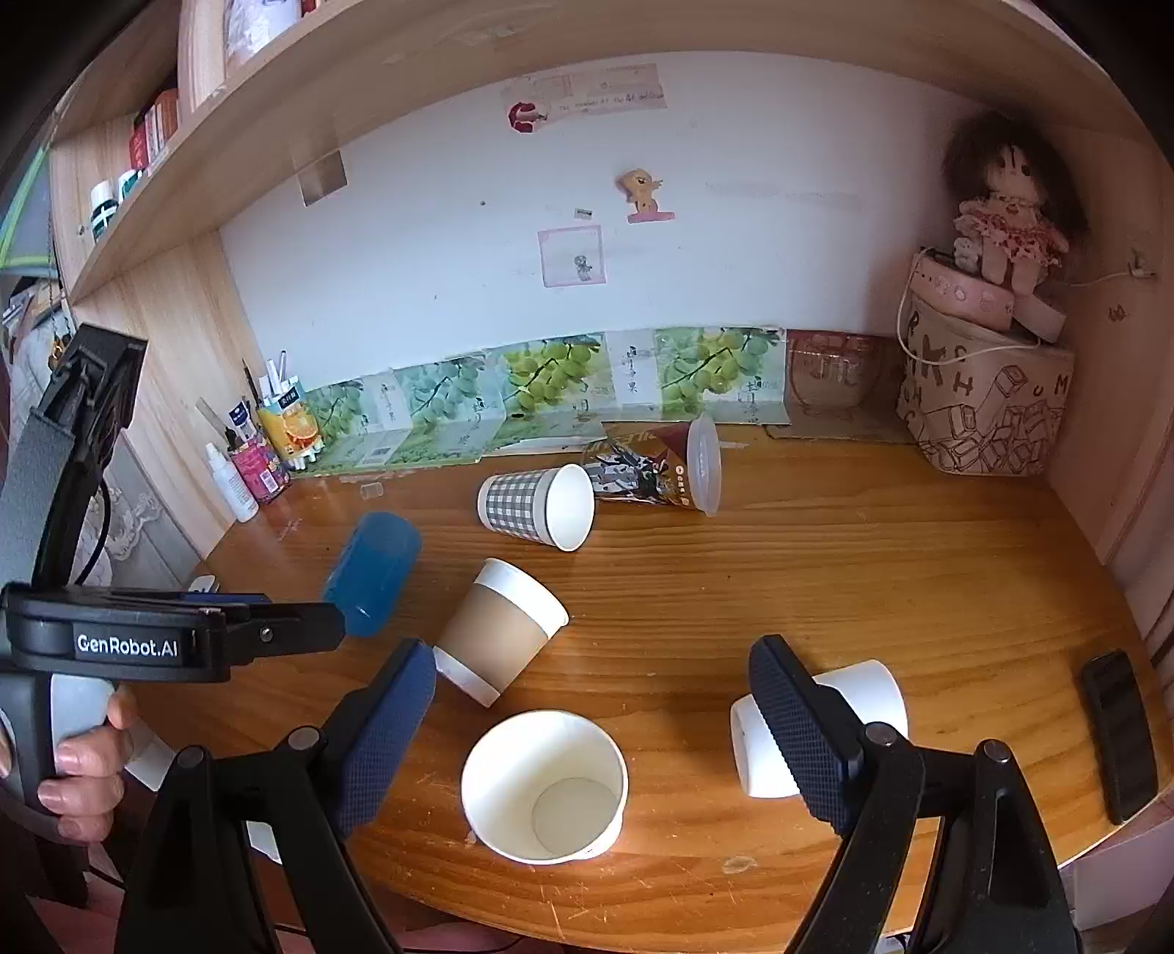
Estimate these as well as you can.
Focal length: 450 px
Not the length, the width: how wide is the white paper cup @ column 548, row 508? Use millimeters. It's about 58 millimeters across.
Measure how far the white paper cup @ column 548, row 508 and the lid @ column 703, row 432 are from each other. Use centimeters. Around 13.9 centimeters, point to point.
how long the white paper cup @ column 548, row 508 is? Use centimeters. It comes to about 10.0 centimeters.
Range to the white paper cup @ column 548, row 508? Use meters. Roughly 0.347 meters from the viewpoint.
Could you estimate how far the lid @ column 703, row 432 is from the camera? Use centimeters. The depth is 35.7 centimeters.
